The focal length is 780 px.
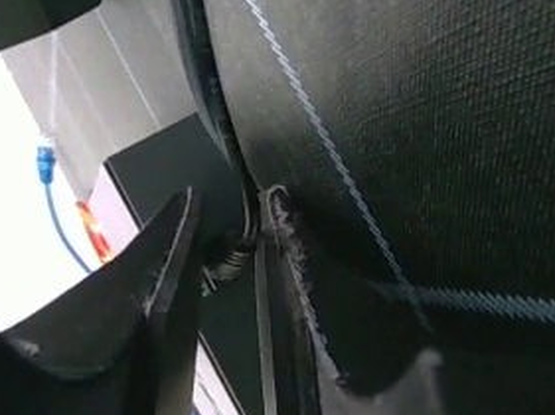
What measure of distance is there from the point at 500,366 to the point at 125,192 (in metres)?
0.12

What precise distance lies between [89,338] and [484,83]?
0.05 meters

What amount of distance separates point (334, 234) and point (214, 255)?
0.086ft

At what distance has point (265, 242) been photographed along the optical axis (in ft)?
0.42

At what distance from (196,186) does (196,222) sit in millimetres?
25

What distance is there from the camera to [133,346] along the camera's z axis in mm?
77

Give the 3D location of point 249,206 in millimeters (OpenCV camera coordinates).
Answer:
(-5, 0, 148)

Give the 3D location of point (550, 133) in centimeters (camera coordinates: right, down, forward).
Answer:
(2.4, -0.7, 6.9)

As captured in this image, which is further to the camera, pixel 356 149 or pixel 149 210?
pixel 149 210

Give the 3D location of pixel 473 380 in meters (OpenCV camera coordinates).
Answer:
(0.008, 0.007, 0.035)

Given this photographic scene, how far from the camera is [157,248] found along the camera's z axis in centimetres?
11.1

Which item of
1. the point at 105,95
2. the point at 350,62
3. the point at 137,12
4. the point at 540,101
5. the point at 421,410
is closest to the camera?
the point at 421,410

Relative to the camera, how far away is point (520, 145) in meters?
0.07

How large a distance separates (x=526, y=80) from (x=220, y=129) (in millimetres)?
88

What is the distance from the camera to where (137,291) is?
0.311 feet

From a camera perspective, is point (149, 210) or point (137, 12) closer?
point (149, 210)

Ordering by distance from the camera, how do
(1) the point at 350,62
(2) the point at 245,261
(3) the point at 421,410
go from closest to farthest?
(3) the point at 421,410
(1) the point at 350,62
(2) the point at 245,261

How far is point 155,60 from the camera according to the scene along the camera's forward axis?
181 millimetres

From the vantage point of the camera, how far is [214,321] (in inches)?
5.75

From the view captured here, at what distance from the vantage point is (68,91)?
0.36 metres

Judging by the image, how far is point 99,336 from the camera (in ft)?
0.26

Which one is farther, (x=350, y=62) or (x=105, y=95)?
(x=105, y=95)

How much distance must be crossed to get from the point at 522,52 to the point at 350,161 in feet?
0.15
